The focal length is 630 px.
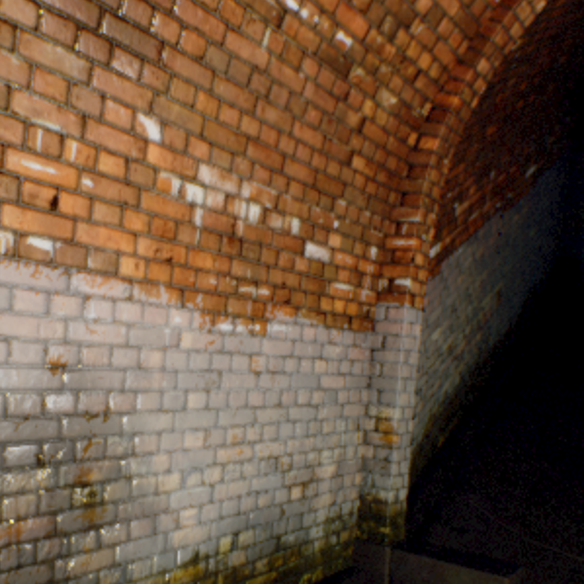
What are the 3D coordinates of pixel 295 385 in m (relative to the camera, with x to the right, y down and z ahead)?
(0.00, 0.55, 3.56)

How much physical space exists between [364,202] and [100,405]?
90.3 inches

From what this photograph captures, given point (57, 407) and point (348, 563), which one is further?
point (348, 563)

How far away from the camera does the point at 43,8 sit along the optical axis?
82.8 inches

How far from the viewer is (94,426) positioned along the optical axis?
2333mm

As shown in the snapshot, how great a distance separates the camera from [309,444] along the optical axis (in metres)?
3.69

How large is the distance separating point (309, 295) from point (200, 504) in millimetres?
1364

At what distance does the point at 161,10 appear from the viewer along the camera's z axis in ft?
8.22

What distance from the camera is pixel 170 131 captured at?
266 centimetres

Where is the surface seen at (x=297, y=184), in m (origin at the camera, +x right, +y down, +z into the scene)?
(0.00, -0.54, 3.47)

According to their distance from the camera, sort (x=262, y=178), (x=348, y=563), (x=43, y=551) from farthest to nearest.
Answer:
(x=348, y=563) > (x=262, y=178) > (x=43, y=551)

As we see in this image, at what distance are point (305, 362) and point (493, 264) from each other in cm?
338

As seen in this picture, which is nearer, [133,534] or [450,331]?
[133,534]

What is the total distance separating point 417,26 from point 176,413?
8.25 ft

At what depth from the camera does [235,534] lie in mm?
3085

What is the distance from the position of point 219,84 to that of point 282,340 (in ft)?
4.35

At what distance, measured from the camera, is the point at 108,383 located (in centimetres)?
240

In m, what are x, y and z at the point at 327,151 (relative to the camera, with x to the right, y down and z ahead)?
(0.15, -0.74, 3.64)

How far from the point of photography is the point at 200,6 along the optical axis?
2654 millimetres

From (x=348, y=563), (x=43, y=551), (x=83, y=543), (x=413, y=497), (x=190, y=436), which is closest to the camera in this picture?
(x=43, y=551)

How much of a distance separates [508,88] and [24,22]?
4718mm

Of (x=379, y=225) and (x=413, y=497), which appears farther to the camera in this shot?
(x=413, y=497)

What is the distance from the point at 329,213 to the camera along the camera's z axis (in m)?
3.76
